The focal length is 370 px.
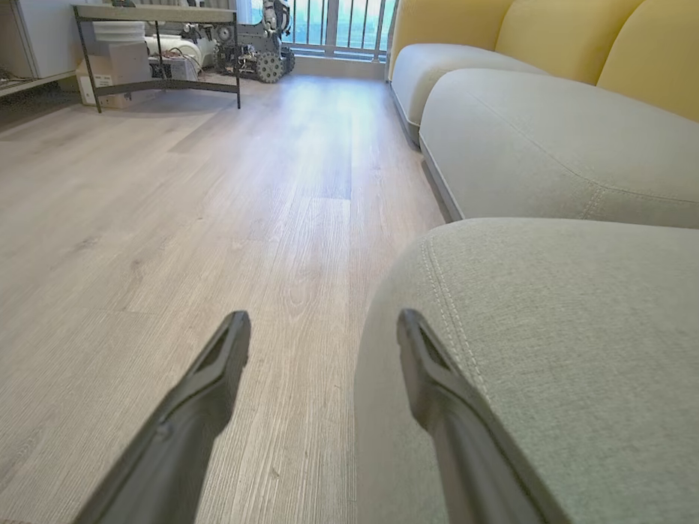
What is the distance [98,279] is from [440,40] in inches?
96.66

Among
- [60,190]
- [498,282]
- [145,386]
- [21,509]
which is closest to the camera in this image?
[498,282]

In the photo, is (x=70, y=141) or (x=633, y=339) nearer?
(x=633, y=339)

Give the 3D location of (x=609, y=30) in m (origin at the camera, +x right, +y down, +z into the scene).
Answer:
(0.935, -0.836, 1.396)

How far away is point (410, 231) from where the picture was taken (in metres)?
1.081

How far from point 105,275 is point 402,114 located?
5.156 ft

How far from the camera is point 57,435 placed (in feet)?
1.614

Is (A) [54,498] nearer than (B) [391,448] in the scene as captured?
No

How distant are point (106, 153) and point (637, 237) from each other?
162.8 cm

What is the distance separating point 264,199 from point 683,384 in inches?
42.93

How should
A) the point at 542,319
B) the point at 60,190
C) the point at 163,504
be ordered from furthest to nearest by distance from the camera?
1. the point at 60,190
2. the point at 542,319
3. the point at 163,504

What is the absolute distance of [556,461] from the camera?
0.180 metres

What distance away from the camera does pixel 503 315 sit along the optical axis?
0.262 m

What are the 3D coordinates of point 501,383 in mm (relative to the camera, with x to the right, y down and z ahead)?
(86, 70, 222)

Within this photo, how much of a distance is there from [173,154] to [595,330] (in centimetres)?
152.3

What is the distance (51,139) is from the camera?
1.451 metres

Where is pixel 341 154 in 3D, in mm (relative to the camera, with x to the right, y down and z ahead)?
(-35, -454, 1589)

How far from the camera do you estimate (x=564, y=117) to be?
2.590ft

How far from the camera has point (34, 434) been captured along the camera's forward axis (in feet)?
1.600

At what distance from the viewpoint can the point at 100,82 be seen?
1800 mm

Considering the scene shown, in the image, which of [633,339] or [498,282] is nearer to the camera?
[633,339]

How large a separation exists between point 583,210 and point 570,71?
132.3 cm

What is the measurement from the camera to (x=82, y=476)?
45.5 centimetres
